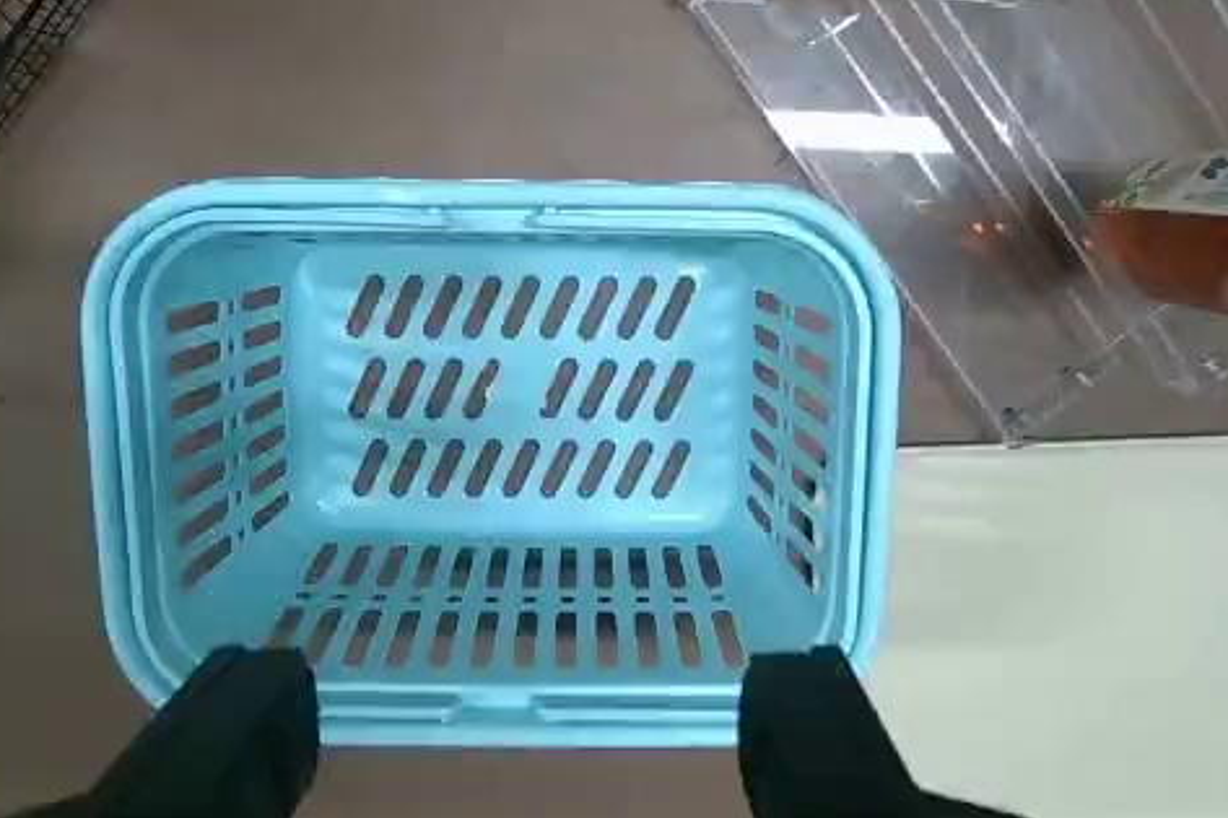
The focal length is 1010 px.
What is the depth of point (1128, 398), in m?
0.584
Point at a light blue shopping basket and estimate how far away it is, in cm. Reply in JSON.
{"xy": [530, 455], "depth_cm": 58.5}
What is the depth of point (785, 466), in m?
0.499
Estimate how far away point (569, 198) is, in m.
0.385
